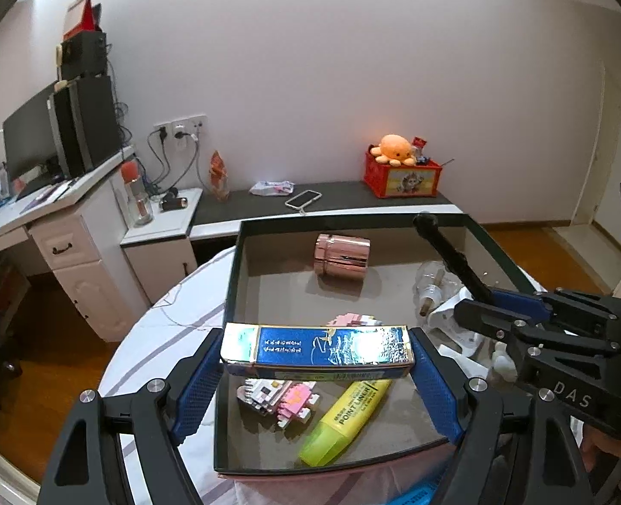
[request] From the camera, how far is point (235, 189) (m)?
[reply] Around 1.188 m.
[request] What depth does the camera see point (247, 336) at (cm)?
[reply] Around 9.9 cm.
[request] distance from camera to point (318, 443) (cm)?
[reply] Around 13.2 cm.
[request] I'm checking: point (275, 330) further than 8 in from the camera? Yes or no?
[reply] No.
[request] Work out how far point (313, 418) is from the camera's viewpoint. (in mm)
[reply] Around 160 mm.
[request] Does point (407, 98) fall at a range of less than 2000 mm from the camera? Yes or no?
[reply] Yes.
